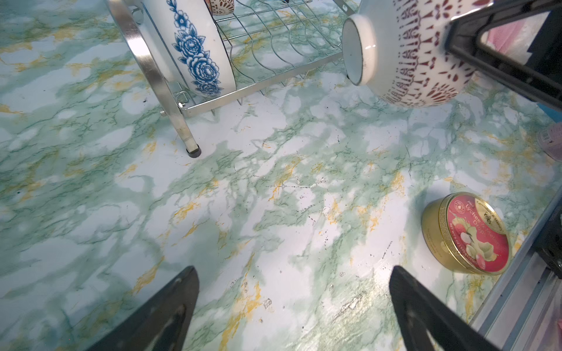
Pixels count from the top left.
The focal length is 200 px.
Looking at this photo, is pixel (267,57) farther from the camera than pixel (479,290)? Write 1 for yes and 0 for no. 1
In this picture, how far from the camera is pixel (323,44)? 41.3 centimeters
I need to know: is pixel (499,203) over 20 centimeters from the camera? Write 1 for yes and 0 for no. 1
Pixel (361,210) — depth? 28.0 centimeters
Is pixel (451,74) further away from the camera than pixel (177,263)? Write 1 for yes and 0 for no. 0
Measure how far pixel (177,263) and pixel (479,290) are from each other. 38.8 centimeters
